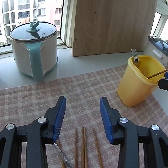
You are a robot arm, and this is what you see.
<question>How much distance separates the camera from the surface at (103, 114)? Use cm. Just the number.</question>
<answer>10</answer>
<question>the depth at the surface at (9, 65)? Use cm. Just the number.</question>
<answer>38</answer>
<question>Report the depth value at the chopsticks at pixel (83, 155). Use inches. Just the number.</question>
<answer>9</answer>
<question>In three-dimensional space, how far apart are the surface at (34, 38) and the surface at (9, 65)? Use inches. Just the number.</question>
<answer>8</answer>
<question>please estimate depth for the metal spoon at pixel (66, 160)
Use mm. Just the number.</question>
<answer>212</answer>
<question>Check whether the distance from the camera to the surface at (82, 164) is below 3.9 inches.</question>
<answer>no</answer>
